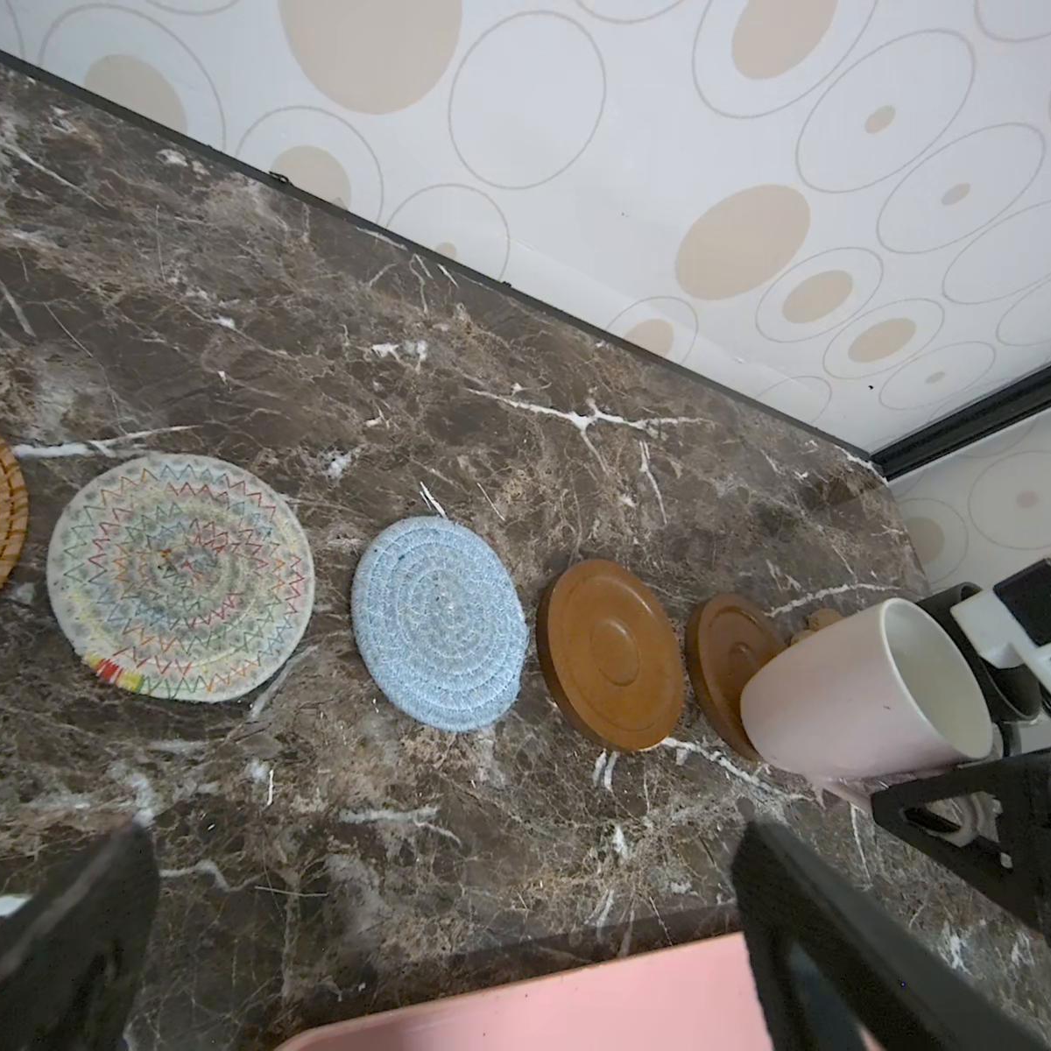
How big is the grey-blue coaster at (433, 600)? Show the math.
Physical span ≈ 10.7 cm
Edge pixels: (412, 518), (465, 729)
Span in the image = sqrt((465 - 412)^2 + (729 - 518)^2) = 218 px
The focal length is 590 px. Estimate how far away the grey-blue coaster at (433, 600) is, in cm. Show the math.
Depth = focal length * physical span / span in the image = 590 * 10.7 / 218 = 29.0 cm
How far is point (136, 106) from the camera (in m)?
0.370
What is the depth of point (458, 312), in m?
0.425
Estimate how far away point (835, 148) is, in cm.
43.0
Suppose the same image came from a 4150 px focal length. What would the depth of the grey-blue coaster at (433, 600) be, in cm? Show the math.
Depth = focal length * physical span / span in the image = 4150 * 10.7 / 218 = 203.7 cm
